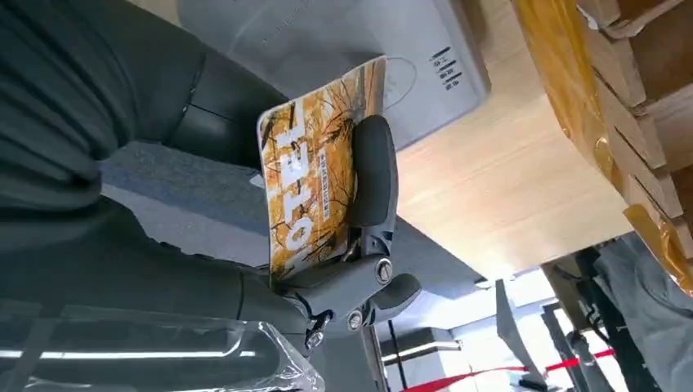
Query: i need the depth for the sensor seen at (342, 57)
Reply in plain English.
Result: I'd say 148 millimetres.
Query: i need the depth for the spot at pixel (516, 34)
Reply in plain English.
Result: I'd say 188 millimetres.
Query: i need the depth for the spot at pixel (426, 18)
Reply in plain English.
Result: I'd say 138 millimetres.
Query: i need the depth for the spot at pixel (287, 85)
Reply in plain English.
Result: I'd say 158 millimetres.
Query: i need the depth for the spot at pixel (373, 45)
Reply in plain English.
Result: I'd say 143 millimetres.
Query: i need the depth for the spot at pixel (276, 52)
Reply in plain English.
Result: I'd say 146 millimetres.
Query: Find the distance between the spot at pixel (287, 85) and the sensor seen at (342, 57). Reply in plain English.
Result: Straight line: 28 millimetres.
